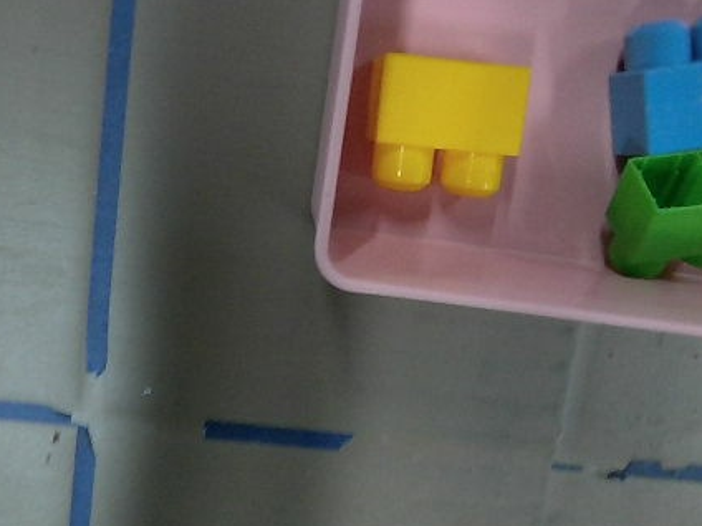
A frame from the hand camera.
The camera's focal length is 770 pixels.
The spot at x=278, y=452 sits 383 millimetres from the camera.
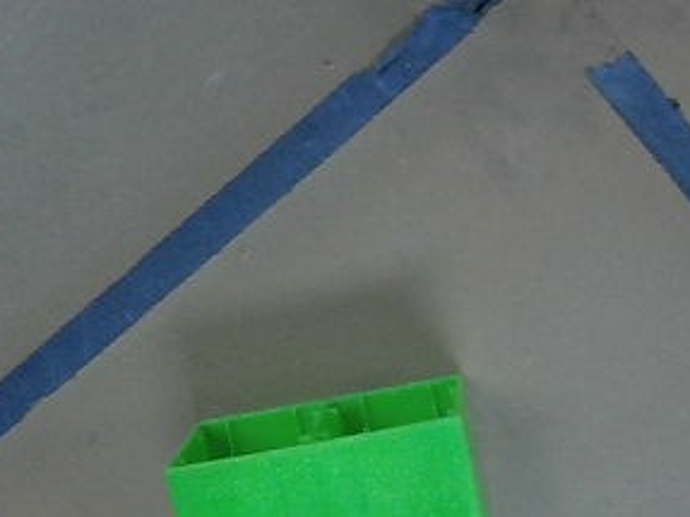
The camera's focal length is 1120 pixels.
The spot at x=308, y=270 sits 251 millimetres from the camera.
